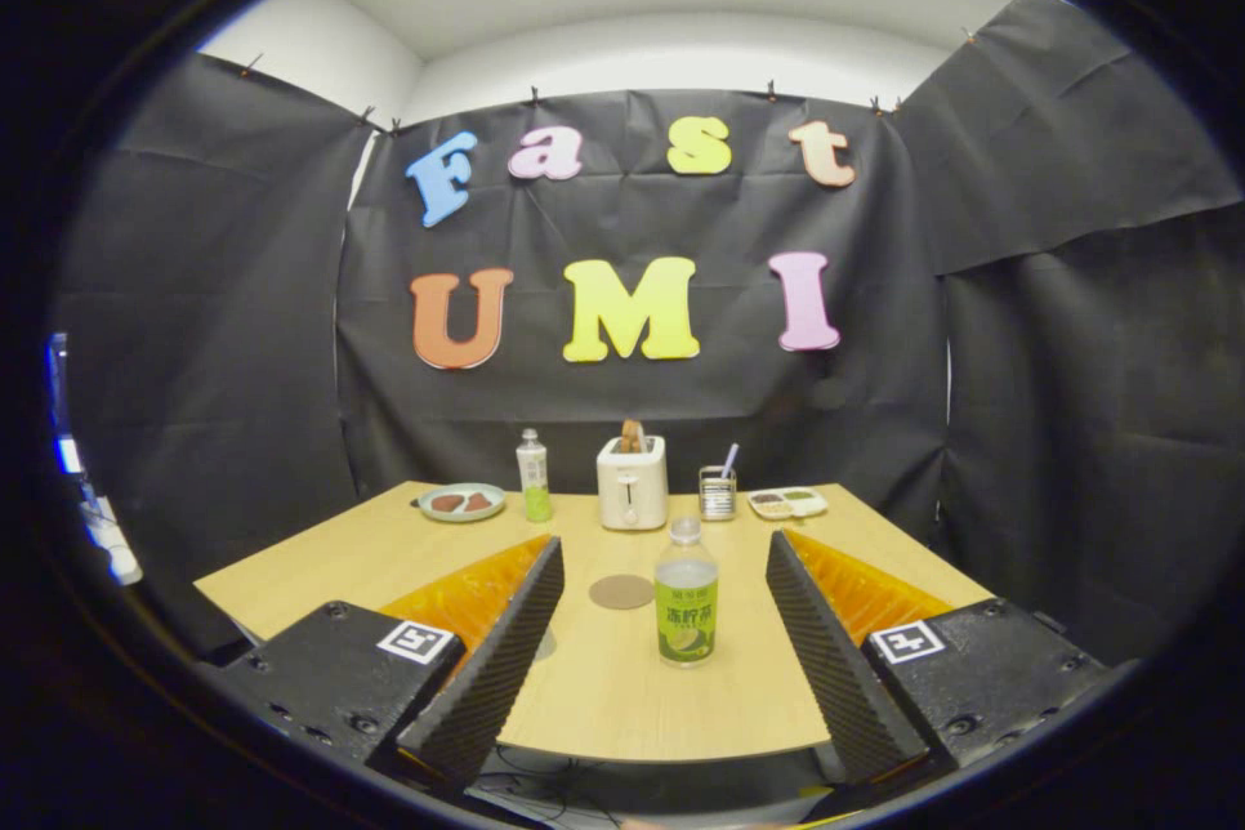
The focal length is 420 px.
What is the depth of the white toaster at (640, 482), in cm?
76.7
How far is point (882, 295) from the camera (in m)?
1.028
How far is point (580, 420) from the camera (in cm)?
103.3
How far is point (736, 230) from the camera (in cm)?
107.4
